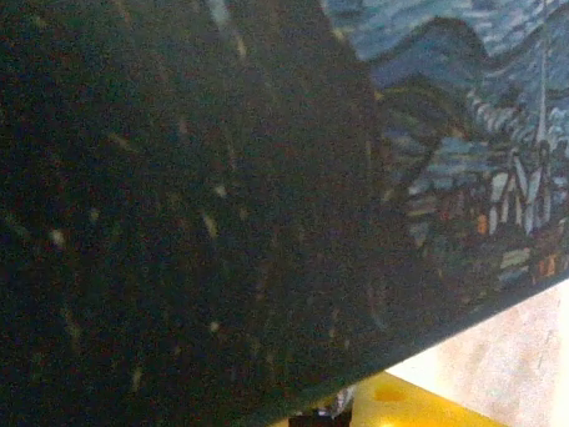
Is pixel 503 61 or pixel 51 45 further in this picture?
pixel 503 61

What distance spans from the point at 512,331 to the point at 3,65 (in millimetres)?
237

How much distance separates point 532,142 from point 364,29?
35mm

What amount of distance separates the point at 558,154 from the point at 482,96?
0.023 m

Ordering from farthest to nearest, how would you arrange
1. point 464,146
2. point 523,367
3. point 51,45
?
point 523,367 > point 464,146 > point 51,45

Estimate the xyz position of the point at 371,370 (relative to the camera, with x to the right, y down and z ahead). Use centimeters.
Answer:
(1.0, 1.8, 5.7)

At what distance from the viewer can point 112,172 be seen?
0.139ft

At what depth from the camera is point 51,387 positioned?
42 mm

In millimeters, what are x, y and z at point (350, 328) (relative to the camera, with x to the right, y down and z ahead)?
(7, 13, 54)

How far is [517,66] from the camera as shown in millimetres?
65

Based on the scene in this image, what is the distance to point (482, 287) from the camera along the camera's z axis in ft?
0.217

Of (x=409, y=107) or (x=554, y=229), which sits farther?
(x=554, y=229)

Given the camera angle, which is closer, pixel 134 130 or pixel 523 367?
pixel 134 130

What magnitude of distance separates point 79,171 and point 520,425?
0.884 ft

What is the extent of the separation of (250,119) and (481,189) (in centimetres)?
3.4

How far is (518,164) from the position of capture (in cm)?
6.7

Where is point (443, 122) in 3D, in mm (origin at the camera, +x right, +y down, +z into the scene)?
(19, -11, 57)

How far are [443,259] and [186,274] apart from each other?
0.106 feet

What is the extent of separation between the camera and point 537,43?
6.7 centimetres

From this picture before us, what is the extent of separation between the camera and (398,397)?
76 mm

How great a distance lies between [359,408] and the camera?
7.2cm

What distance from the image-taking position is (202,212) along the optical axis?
0.046 metres

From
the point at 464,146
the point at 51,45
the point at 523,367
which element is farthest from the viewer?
the point at 523,367
